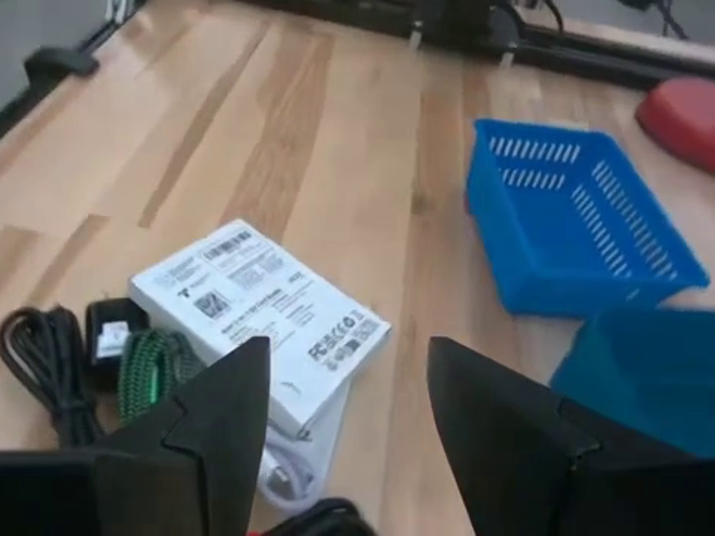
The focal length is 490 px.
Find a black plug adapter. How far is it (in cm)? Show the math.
Position in the image: (115, 317)
Opposite edges: (116, 298), (116, 384)
Size in the image = 384 − 298 = 86 px
Real size ≈ 4.5 cm
Depth = focal length × real size ÷ size in the image = 490 × 4.5 ÷ 86 = 25.6 cm
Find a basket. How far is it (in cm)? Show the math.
Position in the image: (586, 246)
Opposite edges: (483, 241), (643, 185)
Size in the image = √((643 − 483)² + (241 − 185)²) = 170 px
Real size ≈ 12.2 cm
Depth = focal length × real size ÷ size in the image = 490 × 12.2 ÷ 170 = 35.2 cm
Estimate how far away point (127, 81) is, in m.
0.445
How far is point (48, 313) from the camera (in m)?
0.254
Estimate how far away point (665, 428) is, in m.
0.282
